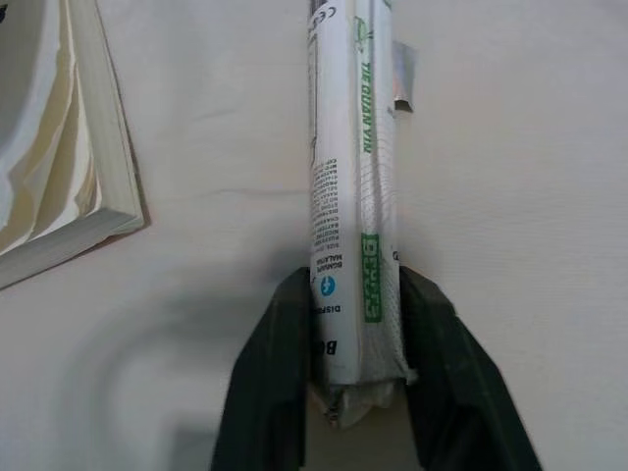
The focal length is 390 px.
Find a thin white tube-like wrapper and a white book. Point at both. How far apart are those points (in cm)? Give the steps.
Thin white tube-like wrapper: pixel (354, 267), depth ≈ 8.8 cm
White book: pixel (69, 183), depth ≈ 10.6 cm
Offset in the image plane ≈ 7.9 cm
Depth offset = 10.6 − 8.8 = 1.8 cm
Distance = √(offset in the image plane² + depth offset²) = √(7.9² + 1.8²) = 8.1 cm
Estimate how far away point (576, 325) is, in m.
0.096
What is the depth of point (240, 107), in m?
0.125
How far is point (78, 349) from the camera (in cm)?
10.9
